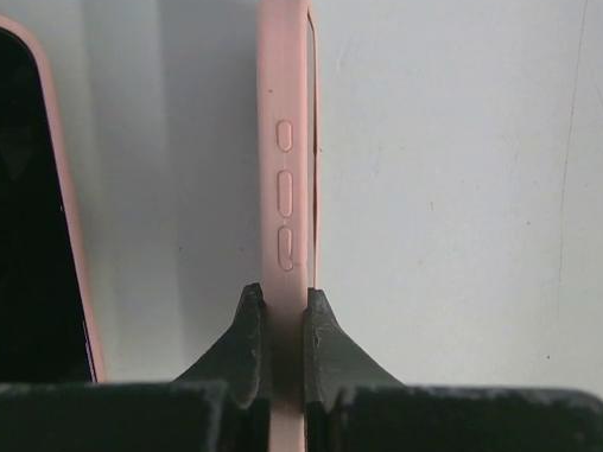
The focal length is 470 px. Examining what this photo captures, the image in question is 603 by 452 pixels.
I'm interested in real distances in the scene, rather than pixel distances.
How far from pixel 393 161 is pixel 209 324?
0.107 meters

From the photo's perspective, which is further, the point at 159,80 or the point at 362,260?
the point at 362,260

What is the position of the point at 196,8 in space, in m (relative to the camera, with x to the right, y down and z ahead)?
(-0.035, -0.072, 0.154)

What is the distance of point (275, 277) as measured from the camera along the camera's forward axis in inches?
4.36

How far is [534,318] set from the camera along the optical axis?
296 millimetres

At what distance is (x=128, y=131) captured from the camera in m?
0.152

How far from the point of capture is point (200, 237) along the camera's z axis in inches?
6.75

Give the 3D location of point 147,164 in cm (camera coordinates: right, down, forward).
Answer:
(-5.2, -2.1, 15.7)

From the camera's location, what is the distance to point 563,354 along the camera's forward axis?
1.061 feet

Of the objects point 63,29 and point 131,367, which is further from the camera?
point 131,367

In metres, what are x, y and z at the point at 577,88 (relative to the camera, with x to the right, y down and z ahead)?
(0.159, -0.079, 0.267)

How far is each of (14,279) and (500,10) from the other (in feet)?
0.771

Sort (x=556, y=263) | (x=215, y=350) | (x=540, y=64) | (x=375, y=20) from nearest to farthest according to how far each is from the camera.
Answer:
(x=215, y=350) < (x=375, y=20) < (x=540, y=64) < (x=556, y=263)

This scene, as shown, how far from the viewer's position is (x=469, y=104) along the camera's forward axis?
22.7cm

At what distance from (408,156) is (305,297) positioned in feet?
0.402

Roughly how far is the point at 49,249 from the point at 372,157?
0.131 metres

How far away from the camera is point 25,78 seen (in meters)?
0.128

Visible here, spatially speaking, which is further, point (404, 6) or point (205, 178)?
point (404, 6)

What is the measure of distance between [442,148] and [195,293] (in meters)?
0.134

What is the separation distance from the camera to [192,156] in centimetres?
16.4

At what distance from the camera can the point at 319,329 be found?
10.3cm

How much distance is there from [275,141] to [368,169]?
0.106 metres

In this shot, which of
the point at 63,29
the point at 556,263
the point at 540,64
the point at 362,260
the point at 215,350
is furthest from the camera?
the point at 556,263
